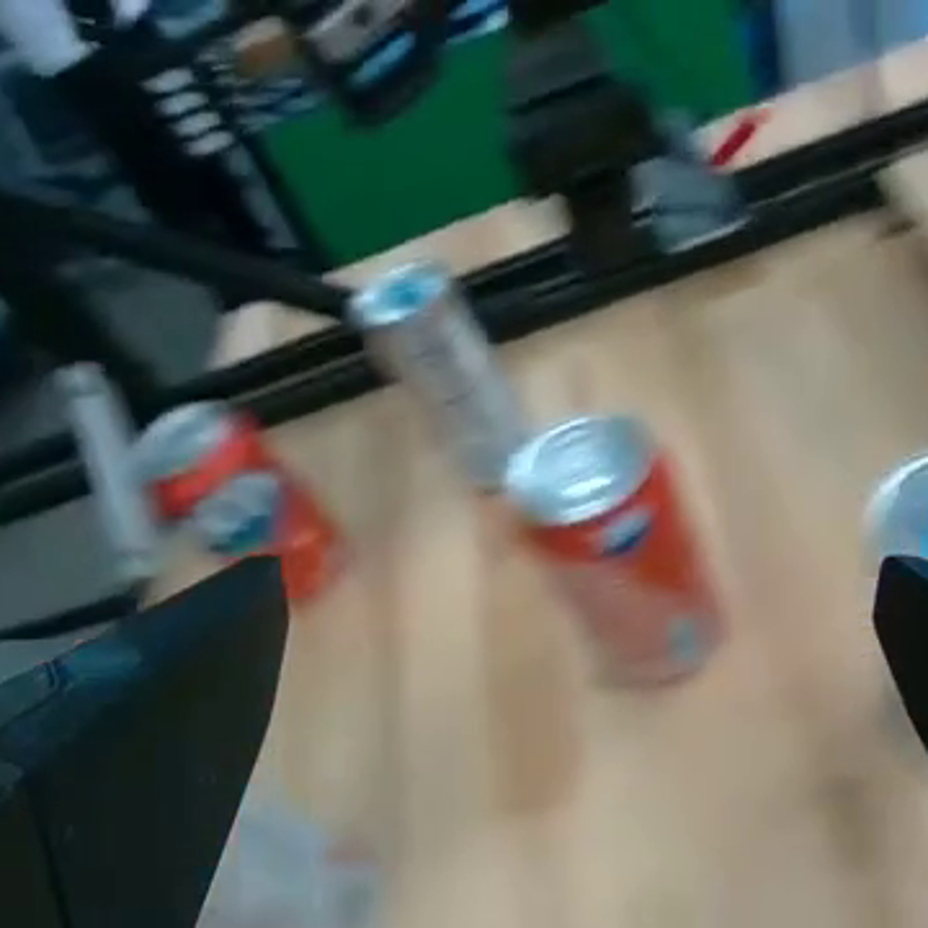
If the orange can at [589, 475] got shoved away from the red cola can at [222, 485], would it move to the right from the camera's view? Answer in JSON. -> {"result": "yes"}
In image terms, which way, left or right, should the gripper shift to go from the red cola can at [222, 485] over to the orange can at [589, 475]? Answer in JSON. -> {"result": "right"}
